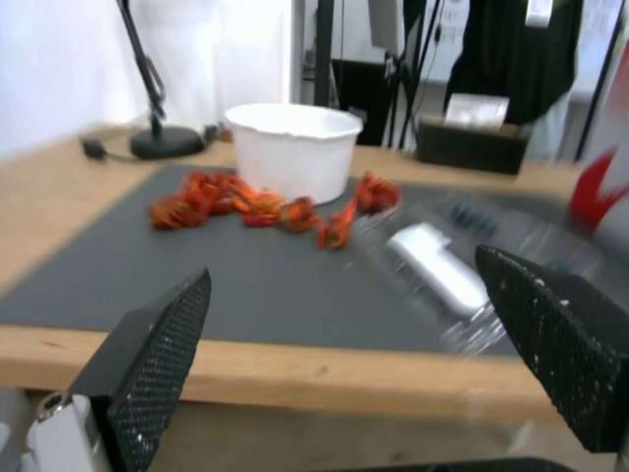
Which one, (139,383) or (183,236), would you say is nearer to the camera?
(139,383)

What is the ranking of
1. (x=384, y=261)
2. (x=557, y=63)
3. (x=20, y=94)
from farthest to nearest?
(x=557, y=63), (x=20, y=94), (x=384, y=261)

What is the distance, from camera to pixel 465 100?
0.75 meters

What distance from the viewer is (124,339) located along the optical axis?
0.261ft

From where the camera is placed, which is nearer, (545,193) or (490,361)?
(490,361)

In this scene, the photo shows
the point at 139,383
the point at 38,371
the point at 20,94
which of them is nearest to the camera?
the point at 139,383

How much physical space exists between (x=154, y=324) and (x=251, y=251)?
1.012ft

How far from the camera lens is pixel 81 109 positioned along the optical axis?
84.4cm

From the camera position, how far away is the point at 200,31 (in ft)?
2.56

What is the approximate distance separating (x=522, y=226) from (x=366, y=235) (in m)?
0.26

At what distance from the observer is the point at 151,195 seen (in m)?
0.51

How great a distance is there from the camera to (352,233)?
0.44 metres

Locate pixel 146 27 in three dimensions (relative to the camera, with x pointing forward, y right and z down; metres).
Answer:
(0.782, -0.411, -0.392)

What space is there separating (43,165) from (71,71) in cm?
34.2

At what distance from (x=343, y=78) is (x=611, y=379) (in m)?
2.87

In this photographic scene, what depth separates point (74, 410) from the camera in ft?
0.20

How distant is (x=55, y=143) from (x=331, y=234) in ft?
2.24

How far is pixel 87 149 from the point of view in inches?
24.75

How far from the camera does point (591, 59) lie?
8.466ft

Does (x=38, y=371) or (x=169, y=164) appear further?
(x=169, y=164)

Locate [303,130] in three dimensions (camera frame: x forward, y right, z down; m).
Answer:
(0.653, -0.020, -0.166)

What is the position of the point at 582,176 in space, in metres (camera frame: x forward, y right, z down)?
(0.543, 0.466, -0.079)

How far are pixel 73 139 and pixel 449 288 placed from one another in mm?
828
